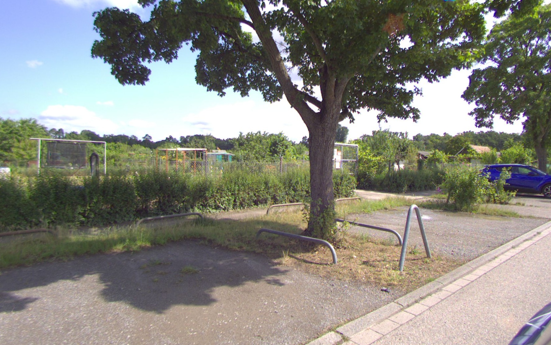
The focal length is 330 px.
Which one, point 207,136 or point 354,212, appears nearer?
point 354,212

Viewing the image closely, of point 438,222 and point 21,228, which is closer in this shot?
point 21,228

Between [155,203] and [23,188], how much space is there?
283 cm

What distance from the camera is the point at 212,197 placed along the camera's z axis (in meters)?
9.75

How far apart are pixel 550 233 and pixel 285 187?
7236 mm

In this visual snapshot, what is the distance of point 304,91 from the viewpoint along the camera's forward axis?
5401 millimetres

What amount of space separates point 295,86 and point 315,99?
76 centimetres

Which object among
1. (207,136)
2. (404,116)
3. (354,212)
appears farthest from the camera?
(207,136)

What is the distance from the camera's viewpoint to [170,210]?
884cm

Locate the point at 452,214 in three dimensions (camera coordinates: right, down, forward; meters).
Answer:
(5.97, 1.34, 11.10)

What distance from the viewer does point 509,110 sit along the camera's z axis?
59.2ft

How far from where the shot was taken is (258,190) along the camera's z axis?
1090 cm

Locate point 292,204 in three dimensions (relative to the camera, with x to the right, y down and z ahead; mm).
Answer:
(494, 879, 9442)

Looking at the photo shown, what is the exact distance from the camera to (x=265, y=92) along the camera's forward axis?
8.40m

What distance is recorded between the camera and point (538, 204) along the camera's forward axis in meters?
12.1

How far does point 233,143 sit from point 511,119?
32.6 m

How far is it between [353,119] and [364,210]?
4.58 meters

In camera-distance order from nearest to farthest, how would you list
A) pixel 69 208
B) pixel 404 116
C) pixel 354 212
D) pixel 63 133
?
pixel 404 116 → pixel 69 208 → pixel 354 212 → pixel 63 133

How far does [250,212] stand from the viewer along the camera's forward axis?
32.5 ft

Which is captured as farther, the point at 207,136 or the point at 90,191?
the point at 207,136

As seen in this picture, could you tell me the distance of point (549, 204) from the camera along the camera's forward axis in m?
12.6

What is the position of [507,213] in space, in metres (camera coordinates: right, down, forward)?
(7.01, 1.17, 9.95)

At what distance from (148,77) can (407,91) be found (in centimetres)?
523
